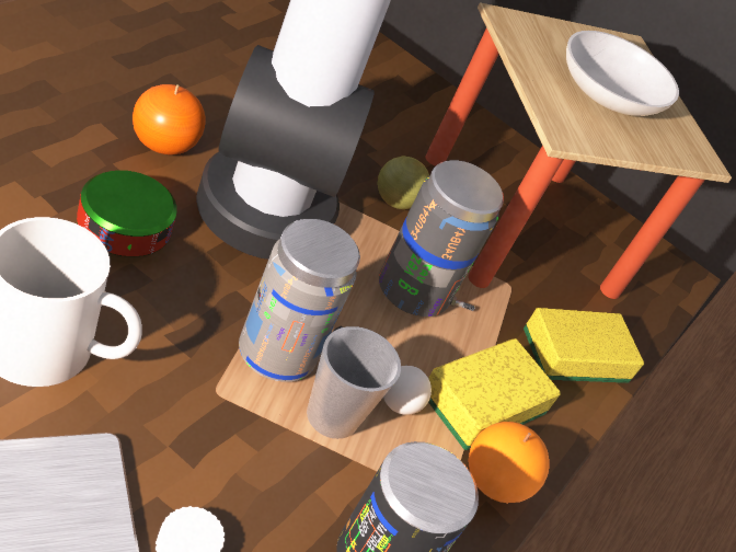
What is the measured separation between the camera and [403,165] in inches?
41.07

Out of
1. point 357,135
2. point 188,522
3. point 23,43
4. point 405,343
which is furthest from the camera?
point 23,43

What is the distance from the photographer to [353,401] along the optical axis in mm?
790

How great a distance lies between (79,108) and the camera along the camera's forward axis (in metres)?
1.021

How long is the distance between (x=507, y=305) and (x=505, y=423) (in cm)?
21.5

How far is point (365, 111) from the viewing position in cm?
88.5

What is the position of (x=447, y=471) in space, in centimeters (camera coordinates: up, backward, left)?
(-14.0, -71.1, -5.7)

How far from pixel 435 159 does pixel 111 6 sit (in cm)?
41.5

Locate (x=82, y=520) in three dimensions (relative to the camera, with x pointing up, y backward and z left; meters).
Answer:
(-0.171, -0.703, 0.199)

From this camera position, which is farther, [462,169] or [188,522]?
[462,169]

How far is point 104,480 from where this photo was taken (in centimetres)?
73.0

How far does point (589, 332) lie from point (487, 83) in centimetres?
55.1

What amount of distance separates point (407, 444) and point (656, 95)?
489 millimetres

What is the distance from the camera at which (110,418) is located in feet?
2.564

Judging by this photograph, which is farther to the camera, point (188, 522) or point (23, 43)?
point (23, 43)

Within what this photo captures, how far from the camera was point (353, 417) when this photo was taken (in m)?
0.811

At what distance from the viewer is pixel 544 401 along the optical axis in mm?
903
